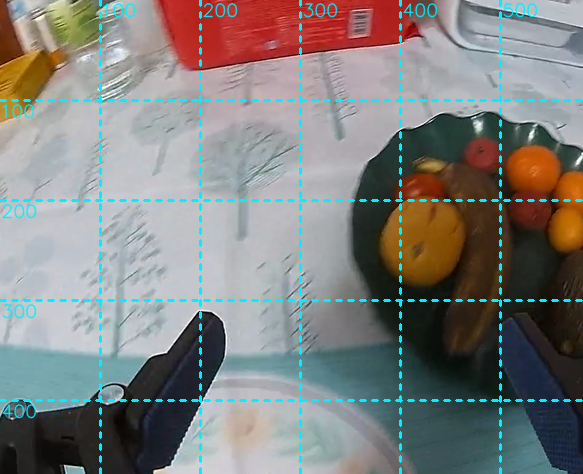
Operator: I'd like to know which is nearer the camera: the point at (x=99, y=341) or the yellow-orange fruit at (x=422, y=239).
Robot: The yellow-orange fruit at (x=422, y=239).
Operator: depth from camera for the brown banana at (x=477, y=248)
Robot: Around 21.4 centimeters.
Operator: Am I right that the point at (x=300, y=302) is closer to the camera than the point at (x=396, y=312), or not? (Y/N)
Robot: N.
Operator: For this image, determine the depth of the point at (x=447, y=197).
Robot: Around 25.1 centimeters.
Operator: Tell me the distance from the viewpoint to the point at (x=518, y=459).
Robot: Around 17.6 centimeters.
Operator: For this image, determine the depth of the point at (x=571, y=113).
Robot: Around 31.9 centimeters.
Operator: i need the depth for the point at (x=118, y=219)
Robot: Around 30.7 centimeters.
